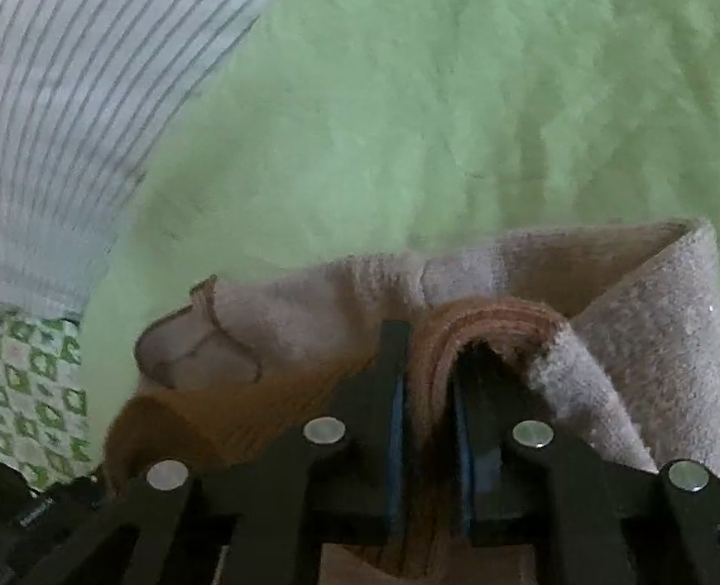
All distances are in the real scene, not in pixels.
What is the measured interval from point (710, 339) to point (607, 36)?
89 millimetres

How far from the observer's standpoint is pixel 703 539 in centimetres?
5.2

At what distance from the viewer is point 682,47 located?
0.335 ft

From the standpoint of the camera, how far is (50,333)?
1.948 feet

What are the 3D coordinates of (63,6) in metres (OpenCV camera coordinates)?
(-0.152, -0.130, 0.192)

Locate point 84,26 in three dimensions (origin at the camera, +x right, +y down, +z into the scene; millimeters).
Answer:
(-145, -125, 207)

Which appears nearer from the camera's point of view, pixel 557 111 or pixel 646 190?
pixel 646 190

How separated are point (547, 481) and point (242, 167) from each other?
226 millimetres

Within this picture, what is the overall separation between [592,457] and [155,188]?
32.8 cm

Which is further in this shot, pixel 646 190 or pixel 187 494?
pixel 646 190

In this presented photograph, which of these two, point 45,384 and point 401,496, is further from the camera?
point 45,384

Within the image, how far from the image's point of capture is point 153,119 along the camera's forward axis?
0.922 ft

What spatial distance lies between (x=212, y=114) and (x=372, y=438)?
0.763 feet

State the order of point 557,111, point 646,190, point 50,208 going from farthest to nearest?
point 50,208
point 557,111
point 646,190

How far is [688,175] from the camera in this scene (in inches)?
4.09

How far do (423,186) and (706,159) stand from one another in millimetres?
102

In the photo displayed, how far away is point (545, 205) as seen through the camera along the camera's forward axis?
141mm

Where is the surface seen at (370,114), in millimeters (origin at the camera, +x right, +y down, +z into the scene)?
(3, -70, 195)

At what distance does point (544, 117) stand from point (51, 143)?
302 millimetres

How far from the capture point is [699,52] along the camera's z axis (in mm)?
98

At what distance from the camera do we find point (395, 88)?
7.25 inches

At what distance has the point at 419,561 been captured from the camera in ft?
0.319

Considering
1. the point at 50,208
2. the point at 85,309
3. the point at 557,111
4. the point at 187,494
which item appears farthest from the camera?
the point at 85,309
